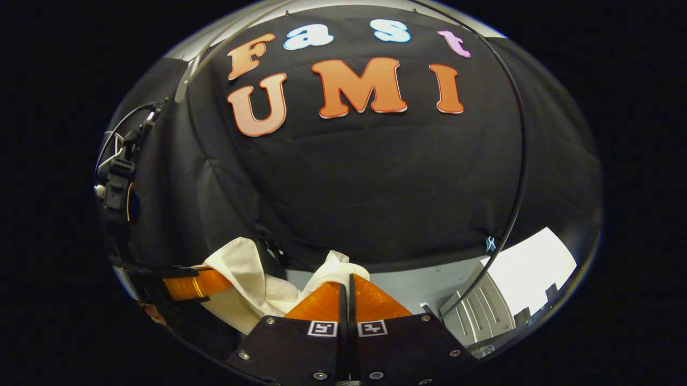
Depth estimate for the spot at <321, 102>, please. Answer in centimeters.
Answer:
Roughly 58 cm from the viewpoint.
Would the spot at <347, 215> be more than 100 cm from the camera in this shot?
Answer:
Nope
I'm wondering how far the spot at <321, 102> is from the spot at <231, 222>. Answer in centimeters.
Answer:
That's roughly 77 cm.
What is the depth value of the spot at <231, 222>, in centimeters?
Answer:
72 cm from the camera.
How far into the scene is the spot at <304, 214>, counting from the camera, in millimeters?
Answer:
About 794 mm from the camera.
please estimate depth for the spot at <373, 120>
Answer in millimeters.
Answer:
The camera is 608 mm from the spot at <373, 120>.
